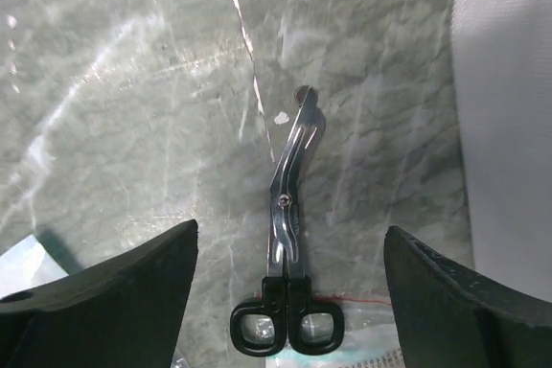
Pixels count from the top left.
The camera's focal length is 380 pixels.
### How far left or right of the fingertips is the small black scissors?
0.004 m left

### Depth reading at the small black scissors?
0.202 m

